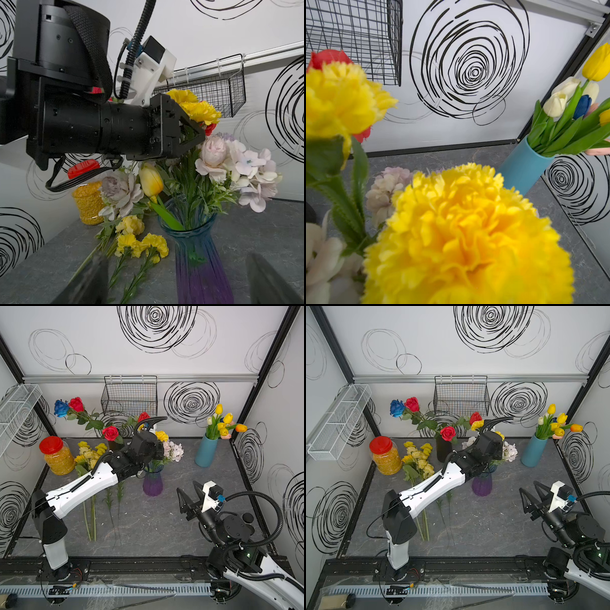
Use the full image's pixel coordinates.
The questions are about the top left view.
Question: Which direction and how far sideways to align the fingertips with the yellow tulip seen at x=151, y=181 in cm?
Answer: 3.9 left

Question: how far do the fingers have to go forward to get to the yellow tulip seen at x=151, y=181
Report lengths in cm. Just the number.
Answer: 17.3

